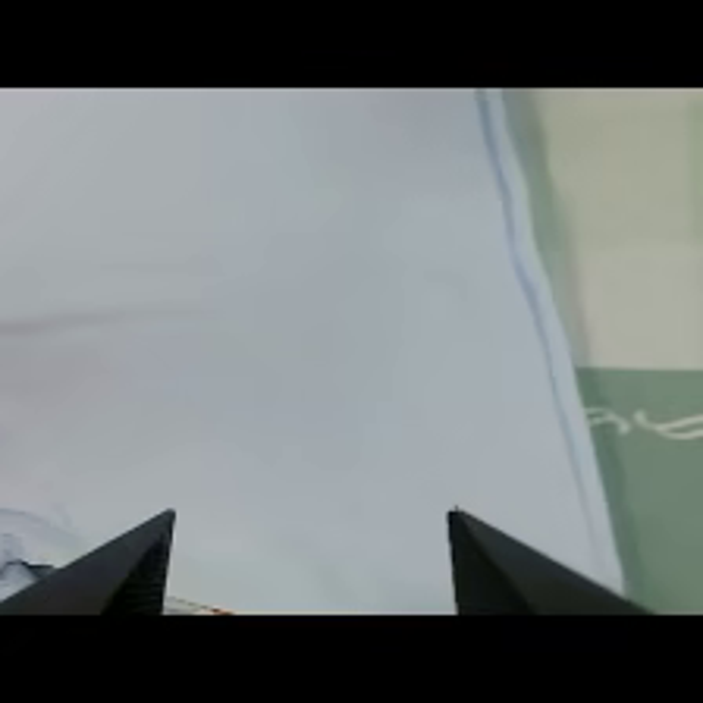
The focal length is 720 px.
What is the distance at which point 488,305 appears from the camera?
0.261m

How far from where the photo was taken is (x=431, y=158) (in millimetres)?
252

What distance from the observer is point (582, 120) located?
22.3 cm

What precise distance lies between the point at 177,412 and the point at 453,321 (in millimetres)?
165

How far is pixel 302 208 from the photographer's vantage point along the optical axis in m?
0.288

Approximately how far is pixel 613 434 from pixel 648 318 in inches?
1.70

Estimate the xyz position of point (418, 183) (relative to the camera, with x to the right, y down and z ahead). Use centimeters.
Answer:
(4.1, -7.4, 25.8)

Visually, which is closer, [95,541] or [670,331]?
[670,331]

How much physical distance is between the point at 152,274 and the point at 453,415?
16.2 centimetres

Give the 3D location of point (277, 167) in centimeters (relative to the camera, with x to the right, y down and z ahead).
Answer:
(-1.1, -8.9, 28.7)

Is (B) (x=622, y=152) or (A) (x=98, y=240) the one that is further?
(A) (x=98, y=240)

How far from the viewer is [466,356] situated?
272 mm

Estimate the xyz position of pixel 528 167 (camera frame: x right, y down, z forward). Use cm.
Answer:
(7.3, -7.3, 23.6)

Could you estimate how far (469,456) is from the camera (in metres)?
0.287

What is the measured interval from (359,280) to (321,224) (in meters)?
0.027

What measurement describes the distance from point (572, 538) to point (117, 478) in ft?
0.854

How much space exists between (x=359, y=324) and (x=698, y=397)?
0.124 m

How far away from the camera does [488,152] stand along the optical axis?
0.792ft

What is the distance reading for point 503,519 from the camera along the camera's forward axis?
0.288m

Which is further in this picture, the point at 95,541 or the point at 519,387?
the point at 95,541

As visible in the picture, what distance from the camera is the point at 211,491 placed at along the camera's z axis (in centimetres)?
38.1
